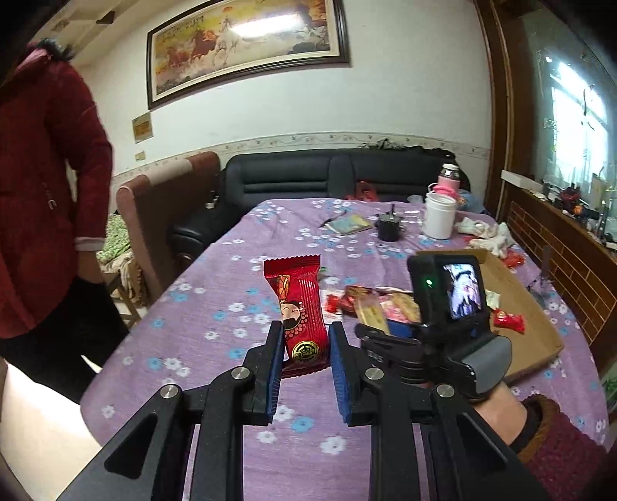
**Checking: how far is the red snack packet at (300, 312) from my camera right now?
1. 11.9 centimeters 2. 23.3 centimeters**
1

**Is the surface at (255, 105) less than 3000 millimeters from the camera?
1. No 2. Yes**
2

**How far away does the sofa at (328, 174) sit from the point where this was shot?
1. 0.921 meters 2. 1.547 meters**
2

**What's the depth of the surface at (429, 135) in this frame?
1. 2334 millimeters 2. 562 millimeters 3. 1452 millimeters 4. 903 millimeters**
3

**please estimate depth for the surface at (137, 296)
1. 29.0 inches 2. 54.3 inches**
2

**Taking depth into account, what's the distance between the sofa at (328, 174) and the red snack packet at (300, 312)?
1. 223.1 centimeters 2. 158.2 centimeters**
2

